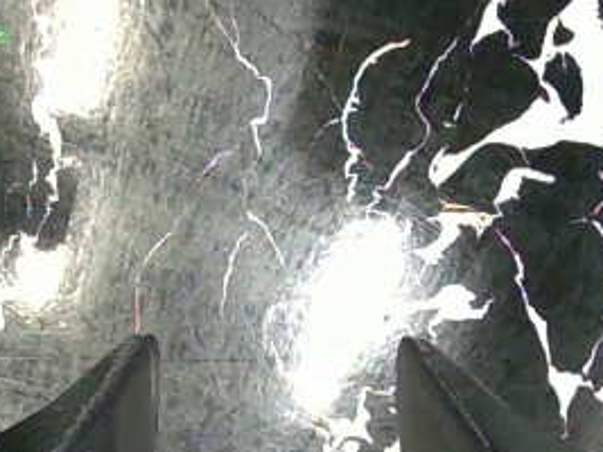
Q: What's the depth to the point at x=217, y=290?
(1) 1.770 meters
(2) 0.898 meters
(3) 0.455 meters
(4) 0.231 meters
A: (4) 0.231 meters
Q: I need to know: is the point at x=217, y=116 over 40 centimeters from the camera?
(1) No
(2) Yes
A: (1) No
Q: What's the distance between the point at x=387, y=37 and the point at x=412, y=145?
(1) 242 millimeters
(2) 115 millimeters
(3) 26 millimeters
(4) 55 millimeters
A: (3) 26 millimeters
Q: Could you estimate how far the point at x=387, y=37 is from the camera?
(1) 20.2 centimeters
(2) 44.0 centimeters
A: (1) 20.2 centimeters
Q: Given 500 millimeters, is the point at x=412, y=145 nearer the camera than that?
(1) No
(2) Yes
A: (2) Yes
